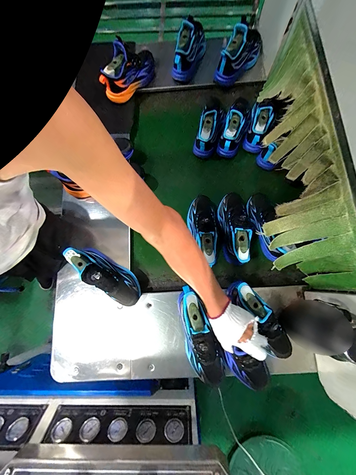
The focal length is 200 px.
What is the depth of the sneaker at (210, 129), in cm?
70.9
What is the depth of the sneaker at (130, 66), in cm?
72.5
